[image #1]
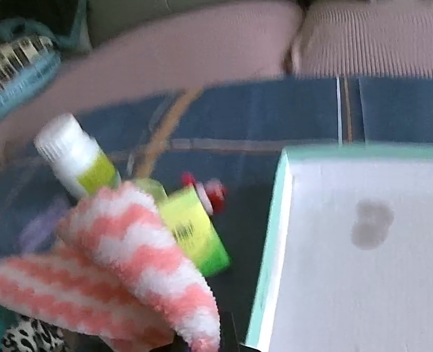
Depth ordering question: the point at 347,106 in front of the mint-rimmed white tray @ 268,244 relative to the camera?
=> no
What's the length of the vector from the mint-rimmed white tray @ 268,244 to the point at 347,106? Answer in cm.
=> 18.8 centimetres
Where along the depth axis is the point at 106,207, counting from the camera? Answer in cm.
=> 9.9 centimetres
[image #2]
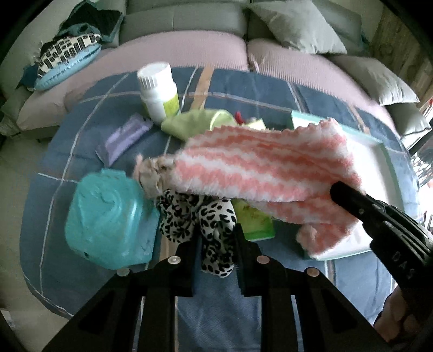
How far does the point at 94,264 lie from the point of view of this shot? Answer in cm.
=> 15.8 centimetres
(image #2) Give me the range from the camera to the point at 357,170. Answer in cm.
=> 10.2 centimetres
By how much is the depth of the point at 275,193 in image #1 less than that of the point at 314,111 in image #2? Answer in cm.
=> 5.6 centimetres
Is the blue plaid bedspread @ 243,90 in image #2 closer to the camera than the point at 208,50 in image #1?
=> yes
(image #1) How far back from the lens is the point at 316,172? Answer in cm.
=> 24.3 centimetres
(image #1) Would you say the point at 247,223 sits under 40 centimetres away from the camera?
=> yes
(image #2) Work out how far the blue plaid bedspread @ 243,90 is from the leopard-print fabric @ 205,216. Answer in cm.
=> 29.3 centimetres
